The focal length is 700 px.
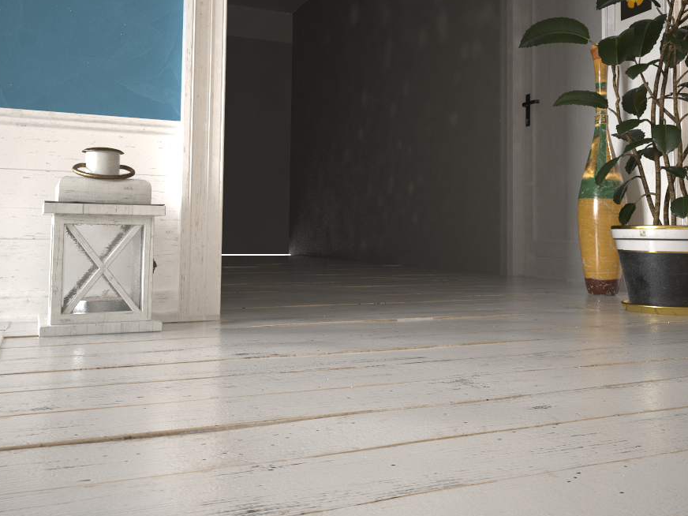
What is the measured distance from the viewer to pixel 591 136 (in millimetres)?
3909

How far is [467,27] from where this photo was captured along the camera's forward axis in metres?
4.85

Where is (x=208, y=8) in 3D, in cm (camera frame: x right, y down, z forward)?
(-43, -78, 214)

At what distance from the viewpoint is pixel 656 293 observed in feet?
7.56

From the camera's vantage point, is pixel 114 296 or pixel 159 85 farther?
pixel 159 85

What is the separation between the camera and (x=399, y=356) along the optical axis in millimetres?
1491

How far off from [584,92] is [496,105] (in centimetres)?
213

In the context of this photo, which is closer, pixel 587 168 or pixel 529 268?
pixel 587 168

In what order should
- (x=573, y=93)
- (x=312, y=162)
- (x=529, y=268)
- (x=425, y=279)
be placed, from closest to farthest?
(x=573, y=93) → (x=425, y=279) → (x=529, y=268) → (x=312, y=162)

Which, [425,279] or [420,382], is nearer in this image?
[420,382]

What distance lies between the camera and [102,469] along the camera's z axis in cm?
79

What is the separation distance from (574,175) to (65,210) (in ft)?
10.2

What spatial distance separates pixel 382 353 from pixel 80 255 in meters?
0.82

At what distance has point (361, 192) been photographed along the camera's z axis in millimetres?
6567

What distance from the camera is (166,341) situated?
1669 millimetres

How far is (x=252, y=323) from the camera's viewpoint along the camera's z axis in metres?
1.98

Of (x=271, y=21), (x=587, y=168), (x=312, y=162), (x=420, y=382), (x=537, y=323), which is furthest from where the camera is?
(x=271, y=21)

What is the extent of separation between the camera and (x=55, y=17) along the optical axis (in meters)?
2.01

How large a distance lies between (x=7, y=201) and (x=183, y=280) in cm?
53

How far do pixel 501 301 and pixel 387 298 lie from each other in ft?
1.45

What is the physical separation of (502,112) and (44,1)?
124 inches

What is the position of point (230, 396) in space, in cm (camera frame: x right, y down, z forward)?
(-18, 22, 112)

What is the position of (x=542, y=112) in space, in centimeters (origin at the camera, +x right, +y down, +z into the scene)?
(125, -92, 430)
